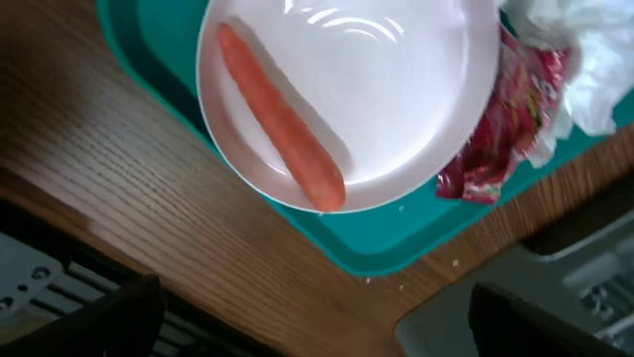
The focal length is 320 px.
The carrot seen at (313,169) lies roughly 118 millimeters from the fingertips.
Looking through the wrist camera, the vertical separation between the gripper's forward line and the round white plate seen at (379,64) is 47 millimeters up.
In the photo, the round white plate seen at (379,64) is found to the right of the gripper.
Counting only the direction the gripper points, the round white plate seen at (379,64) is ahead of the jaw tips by 152 millimeters.
